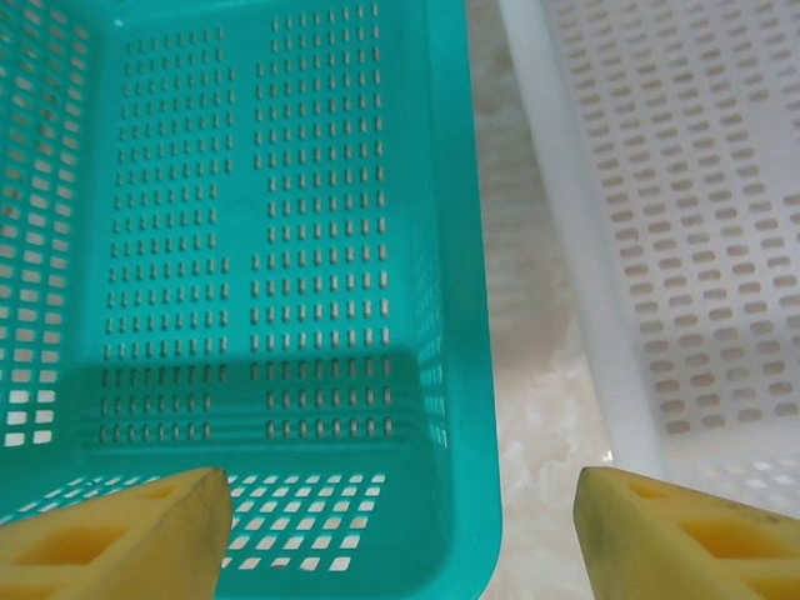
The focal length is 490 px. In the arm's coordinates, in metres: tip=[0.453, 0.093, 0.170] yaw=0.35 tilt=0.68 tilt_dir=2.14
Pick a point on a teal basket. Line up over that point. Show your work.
Teal basket: at (243, 284)
Going straight down, the gripper lands at: (436, 460)
Error right in the image ≈ -0.115 m
Error up in the image ≈ 0.085 m
Image right, in the arm's axes = (cos(yaw), sin(yaw)) = (cos(0.35), sin(0.35)) = (0.939, 0.343)
Image up, in the arm's axes = (-sin(yaw), cos(yaw)) = (-0.343, 0.939)
Move = error right * image right + error up * image up = -0.115 * (0.939, 0.343) + 0.085 * (-0.343, 0.939) = (-0.137, 0.040) m
New position = tip + move = (0.453, 0.093) + (-0.137, 0.040) = (0.316, 0.133) m
Distance to move = sqrt((-0.137)^2 + 0.040^2) = 0.143 m
Lined up before the move (within 0.02 m)? 0.143 >= 0.02, so no
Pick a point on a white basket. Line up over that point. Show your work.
White basket: at (663, 103)
Going straight down, the gripper lands at: (436, 460)
Error right in the image ≈ 0.113 m
Error up in the image ≈ 0.169 m
Image right, in the arm's axes = (cos(yaw), sin(yaw)) = (cos(0.35), sin(0.35)) = (0.939, 0.343)
Image up, in the arm's axes = (-sin(yaw), cos(yaw)) = (-0.343, 0.939)
Move = error right * image right + error up * image up = 0.113 * (0.939, 0.343) + 0.169 * (-0.343, 0.939) = (0.048, 0.197) m
New position = tip + move = (0.453, 0.093) + (0.048, 0.197) = (0.501, 0.290) m
Distance to move = sqrt(0.048^2 + 0.197^2) = 0.203 m
Lined up before the move (within 0.02 m)? 0.203 >= 0.02, so no
